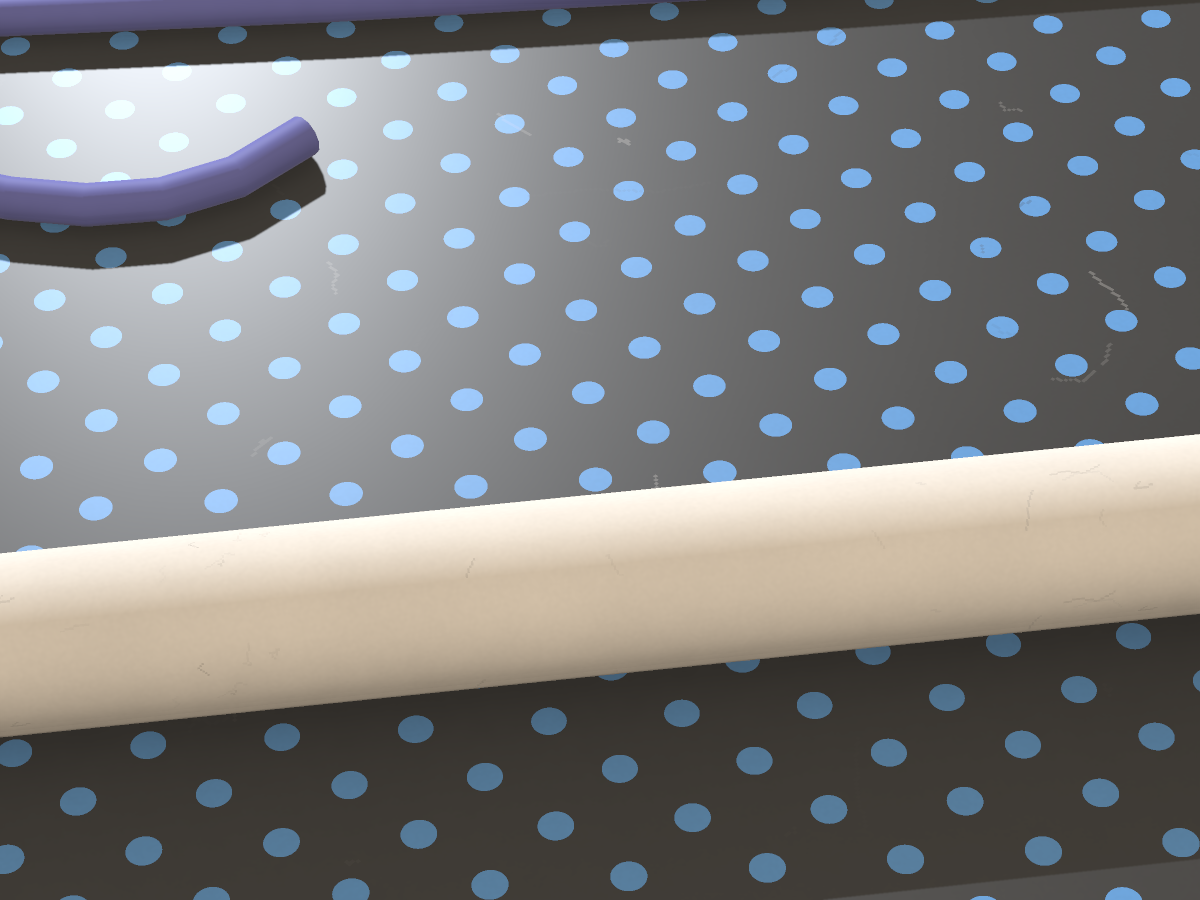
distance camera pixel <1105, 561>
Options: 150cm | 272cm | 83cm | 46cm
46cm
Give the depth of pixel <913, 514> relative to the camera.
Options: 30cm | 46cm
46cm
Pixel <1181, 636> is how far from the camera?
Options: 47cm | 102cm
47cm
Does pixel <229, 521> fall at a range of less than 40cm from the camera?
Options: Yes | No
No
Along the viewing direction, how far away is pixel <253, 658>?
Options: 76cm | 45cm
45cm
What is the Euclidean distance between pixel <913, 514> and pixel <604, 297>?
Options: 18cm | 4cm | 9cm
9cm
